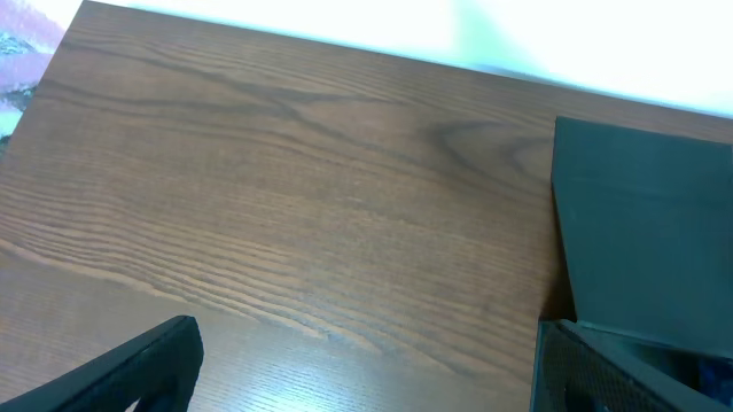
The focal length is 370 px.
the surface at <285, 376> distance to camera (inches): 15.1
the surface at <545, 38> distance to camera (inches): 17.2
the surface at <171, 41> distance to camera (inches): 19.8
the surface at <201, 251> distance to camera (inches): 16.6
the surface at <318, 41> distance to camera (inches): 19.4
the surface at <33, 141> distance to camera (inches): 18.5
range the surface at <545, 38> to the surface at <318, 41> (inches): 11.1
